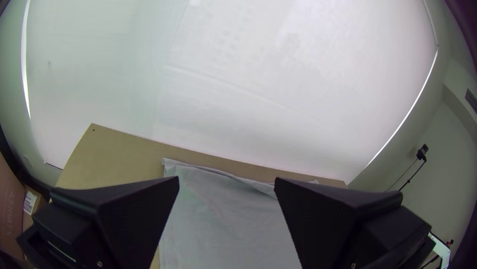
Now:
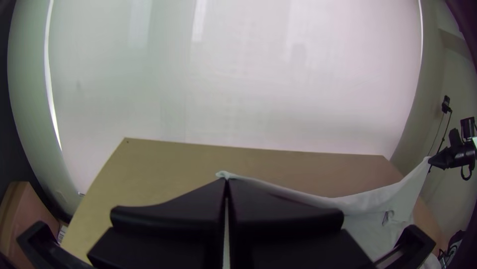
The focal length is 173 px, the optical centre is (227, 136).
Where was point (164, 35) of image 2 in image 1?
[147, 23]
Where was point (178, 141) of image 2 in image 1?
[144, 136]
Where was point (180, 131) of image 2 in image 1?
[147, 128]
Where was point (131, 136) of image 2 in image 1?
[99, 124]
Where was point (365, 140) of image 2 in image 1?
[330, 164]
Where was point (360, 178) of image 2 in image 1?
hidden
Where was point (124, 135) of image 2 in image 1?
[91, 122]
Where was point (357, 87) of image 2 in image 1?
[340, 119]
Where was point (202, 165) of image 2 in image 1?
[164, 172]
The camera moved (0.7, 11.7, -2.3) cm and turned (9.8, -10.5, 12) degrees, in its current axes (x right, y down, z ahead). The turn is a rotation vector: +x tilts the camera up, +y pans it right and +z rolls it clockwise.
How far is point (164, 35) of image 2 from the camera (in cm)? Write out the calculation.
Same point in image 1: (147, 23)
Lens distortion: too large to triangulate
Depth ≈ 39.2 cm
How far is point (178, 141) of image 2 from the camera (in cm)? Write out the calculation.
Same point in image 1: (144, 136)
Lens distortion: too large to triangulate
Depth ≈ 54.7 cm
